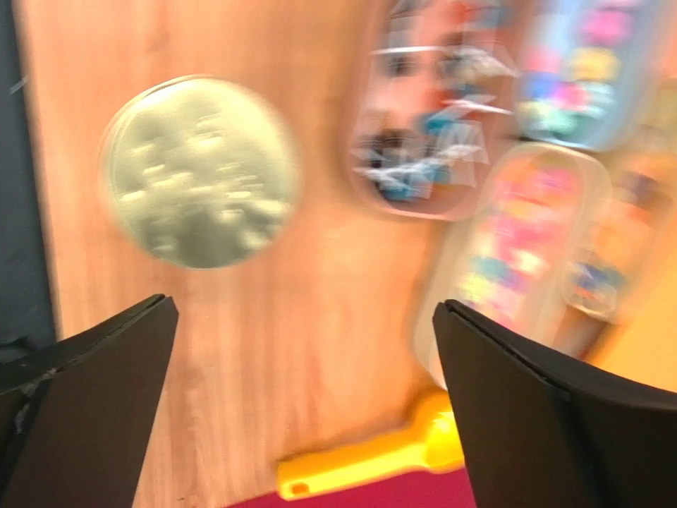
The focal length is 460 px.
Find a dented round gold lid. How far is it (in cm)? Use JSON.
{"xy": [200, 154], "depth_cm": 19.4}
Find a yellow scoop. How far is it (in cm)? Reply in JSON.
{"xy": [422, 446], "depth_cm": 34.8}
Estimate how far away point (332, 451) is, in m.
0.353
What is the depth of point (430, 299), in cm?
33.7
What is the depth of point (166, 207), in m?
0.197
